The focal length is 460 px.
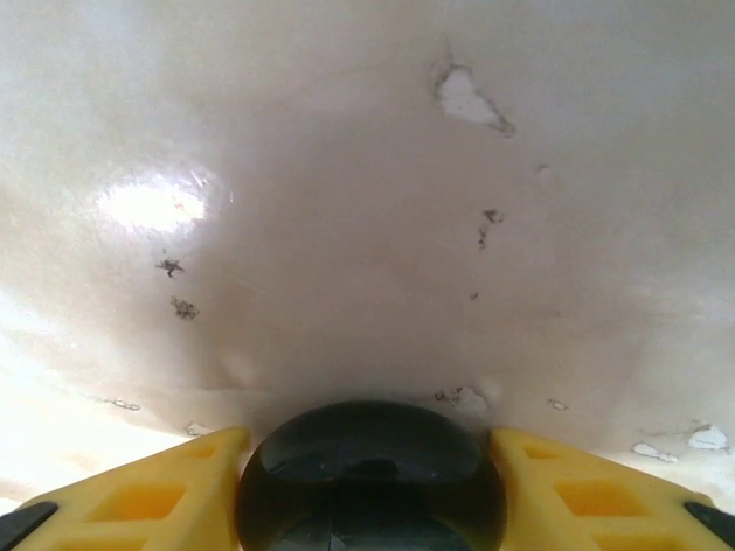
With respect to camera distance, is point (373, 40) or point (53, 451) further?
point (53, 451)

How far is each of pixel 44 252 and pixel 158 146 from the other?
0.03 metres

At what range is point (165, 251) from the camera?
7.2cm

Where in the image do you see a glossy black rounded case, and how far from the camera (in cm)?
[368,467], 7.1 cm

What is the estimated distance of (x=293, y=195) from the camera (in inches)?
2.60

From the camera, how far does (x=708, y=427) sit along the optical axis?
0.284 feet

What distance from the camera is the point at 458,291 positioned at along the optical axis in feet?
0.24

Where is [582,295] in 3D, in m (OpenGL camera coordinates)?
(0.034, -0.003, -0.072)

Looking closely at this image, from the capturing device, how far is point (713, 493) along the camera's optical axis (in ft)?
0.32

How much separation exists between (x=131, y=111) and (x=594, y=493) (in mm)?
87

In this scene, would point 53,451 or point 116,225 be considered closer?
point 116,225

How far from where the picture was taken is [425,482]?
2.78 inches

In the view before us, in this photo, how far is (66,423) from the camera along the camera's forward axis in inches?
3.78

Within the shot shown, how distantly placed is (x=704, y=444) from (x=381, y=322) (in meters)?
0.07

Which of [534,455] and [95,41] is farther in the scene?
[534,455]

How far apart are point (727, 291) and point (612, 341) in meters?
0.02

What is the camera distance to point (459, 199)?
6.5 centimetres

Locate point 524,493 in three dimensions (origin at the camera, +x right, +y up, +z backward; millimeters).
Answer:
(24, -33, -69)
